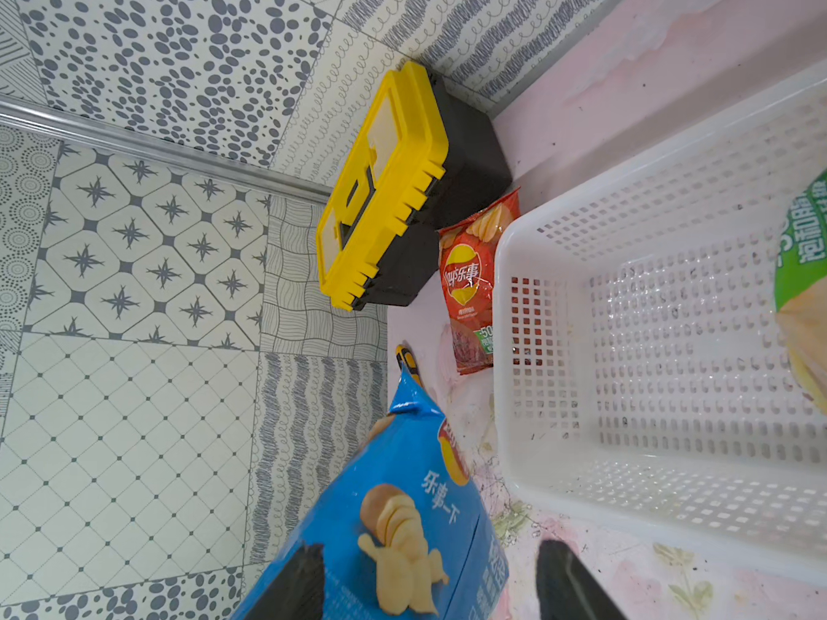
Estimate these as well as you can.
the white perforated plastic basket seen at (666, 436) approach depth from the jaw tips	240 millimeters
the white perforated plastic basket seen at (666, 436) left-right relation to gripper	right
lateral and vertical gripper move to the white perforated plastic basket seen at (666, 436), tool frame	220 millimeters right, then 165 millimeters down
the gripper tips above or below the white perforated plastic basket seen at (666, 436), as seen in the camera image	below
